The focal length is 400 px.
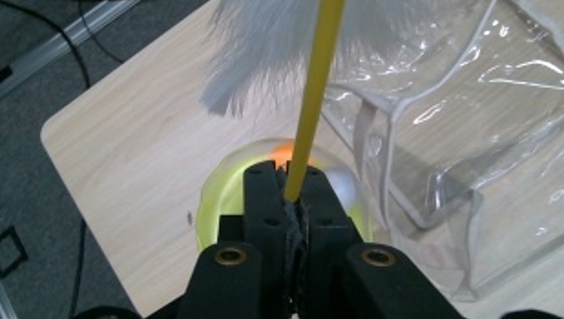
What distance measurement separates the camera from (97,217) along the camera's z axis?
0.468 metres

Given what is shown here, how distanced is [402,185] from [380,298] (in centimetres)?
40.0

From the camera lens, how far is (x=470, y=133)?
0.456 metres

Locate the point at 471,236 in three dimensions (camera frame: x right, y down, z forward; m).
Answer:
(0.200, 0.082, 0.435)

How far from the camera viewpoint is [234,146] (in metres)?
0.473

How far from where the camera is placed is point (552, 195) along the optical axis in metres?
0.439

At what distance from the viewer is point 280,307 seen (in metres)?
0.087

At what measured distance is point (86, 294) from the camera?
108.1 cm

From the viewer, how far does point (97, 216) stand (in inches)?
18.43

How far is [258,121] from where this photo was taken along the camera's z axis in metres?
0.477

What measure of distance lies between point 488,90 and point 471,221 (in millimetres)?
148

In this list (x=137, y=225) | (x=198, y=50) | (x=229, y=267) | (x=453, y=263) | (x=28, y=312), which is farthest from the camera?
(x=28, y=312)

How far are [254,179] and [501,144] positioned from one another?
1.338 feet

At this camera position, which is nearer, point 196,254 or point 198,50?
point 196,254

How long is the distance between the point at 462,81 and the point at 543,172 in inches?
5.04

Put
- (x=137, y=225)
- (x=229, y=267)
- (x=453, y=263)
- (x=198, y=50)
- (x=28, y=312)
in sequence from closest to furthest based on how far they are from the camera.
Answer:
(x=229, y=267)
(x=453, y=263)
(x=137, y=225)
(x=198, y=50)
(x=28, y=312)

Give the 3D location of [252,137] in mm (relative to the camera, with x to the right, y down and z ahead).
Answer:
(-36, -26, 474)

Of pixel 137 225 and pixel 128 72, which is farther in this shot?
pixel 128 72

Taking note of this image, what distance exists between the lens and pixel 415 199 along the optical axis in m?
0.443

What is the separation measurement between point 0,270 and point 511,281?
51.24 inches

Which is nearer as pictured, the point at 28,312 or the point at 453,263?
the point at 453,263

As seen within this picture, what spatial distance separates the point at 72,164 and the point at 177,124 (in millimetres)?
147

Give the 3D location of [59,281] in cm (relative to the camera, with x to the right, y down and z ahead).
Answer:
(-65.4, 35.9, 109.3)
